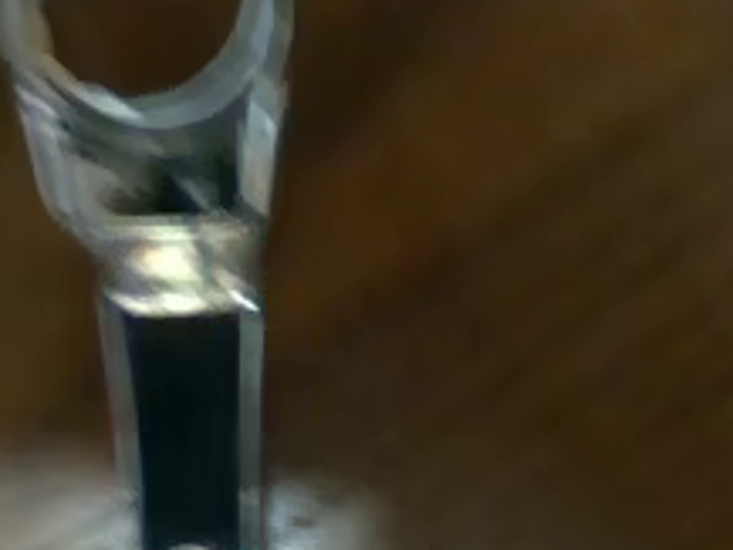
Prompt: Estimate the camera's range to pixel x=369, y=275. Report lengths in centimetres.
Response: 8.7 cm

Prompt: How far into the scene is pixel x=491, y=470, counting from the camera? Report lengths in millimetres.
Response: 91 mm

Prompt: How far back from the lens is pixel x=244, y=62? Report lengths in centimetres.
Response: 7.8 cm

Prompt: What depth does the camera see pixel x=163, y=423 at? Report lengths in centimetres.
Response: 8.6 cm

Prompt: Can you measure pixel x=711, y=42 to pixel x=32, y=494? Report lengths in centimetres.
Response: 6.5 cm

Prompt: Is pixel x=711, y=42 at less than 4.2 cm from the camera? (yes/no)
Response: no

